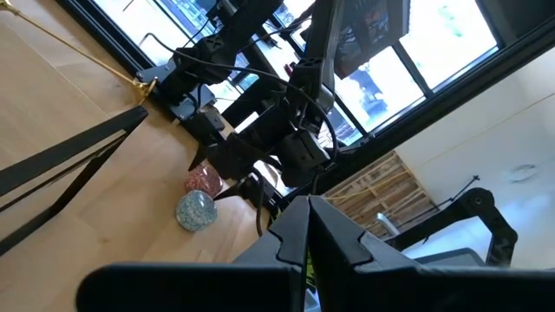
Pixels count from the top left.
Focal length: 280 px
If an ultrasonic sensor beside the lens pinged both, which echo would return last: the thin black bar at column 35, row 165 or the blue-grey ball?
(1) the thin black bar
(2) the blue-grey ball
(2) the blue-grey ball
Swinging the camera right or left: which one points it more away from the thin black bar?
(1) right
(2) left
(1) right
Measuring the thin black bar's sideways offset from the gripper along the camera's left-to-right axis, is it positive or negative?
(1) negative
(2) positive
(1) negative
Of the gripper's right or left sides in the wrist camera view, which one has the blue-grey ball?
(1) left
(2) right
(1) left
